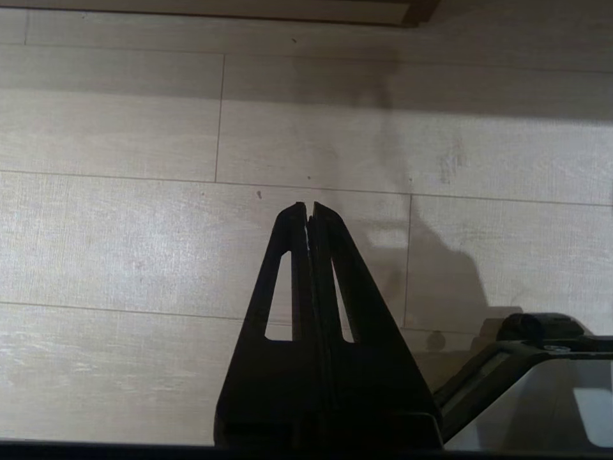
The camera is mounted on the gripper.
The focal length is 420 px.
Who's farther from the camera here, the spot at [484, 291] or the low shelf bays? I can't find the low shelf bays in this picture.
For this photo, is the dark-framed glossy grey base panel or the spot at [455, 195] closer to the camera? Going with the dark-framed glossy grey base panel.
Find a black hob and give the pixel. The camera can't see the black hob from here.
